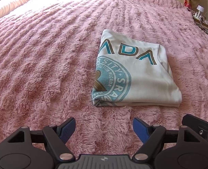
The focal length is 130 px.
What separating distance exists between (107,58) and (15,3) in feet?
4.534

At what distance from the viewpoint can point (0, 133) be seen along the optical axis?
0.227m

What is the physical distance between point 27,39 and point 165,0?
1671mm

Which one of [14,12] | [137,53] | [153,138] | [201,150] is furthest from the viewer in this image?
[14,12]

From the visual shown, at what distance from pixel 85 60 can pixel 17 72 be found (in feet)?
0.800

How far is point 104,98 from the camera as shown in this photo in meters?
0.312

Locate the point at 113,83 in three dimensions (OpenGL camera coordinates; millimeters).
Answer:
(24, 4, -334)

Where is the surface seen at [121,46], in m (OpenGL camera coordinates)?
(0.063, 0.140, -0.452)

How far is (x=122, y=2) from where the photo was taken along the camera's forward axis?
113.0 cm

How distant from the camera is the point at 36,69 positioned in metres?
0.374

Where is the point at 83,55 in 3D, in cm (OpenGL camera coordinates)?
(-7.4, 10.2, -44.2)

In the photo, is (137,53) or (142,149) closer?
(142,149)

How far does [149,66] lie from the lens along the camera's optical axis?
377 millimetres

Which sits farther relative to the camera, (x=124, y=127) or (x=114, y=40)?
(x=114, y=40)

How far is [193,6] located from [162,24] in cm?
156.9

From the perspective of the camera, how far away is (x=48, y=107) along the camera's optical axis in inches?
11.59

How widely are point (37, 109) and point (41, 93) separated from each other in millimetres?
53

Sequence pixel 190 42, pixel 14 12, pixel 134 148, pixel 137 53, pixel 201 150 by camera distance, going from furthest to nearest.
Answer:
pixel 14 12 → pixel 190 42 → pixel 137 53 → pixel 134 148 → pixel 201 150

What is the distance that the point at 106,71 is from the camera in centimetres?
35.3

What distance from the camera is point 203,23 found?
43.58 inches

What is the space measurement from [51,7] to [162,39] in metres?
0.876

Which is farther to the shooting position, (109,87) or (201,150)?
(109,87)

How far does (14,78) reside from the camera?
337 mm
